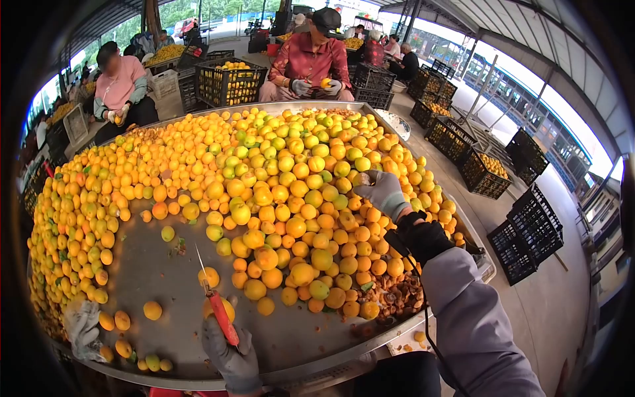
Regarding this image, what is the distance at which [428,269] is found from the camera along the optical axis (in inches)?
11.81

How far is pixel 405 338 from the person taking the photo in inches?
28.76

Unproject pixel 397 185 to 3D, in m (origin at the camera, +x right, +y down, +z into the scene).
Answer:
(0.152, -0.043, 0.418)

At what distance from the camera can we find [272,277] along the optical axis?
16.80 inches

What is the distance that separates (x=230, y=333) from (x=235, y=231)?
356 mm

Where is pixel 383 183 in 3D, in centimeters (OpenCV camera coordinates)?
(12.2, -4.8, 42.1)

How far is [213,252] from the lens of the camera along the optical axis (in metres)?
0.457

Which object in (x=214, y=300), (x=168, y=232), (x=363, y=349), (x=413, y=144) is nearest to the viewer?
(x=214, y=300)

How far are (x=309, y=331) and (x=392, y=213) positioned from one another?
317 mm

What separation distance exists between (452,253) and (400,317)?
260 millimetres

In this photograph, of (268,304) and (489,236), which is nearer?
(268,304)

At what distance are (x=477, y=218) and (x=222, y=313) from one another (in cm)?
172.3

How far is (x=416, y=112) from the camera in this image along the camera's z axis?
219.0cm

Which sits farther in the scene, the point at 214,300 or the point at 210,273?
the point at 210,273

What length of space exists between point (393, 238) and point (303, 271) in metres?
0.203

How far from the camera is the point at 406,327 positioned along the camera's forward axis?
1.239ft

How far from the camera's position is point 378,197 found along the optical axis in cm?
41.7

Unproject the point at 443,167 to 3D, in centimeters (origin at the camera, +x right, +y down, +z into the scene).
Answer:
(108.6, -35.7, 164.0)

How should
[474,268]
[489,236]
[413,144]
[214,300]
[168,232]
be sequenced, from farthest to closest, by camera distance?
[413,144], [489,236], [168,232], [474,268], [214,300]

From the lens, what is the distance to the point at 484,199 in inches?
58.31

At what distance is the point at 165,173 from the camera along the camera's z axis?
0.523 m

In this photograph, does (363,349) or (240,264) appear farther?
(240,264)

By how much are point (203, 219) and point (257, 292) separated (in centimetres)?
28.1
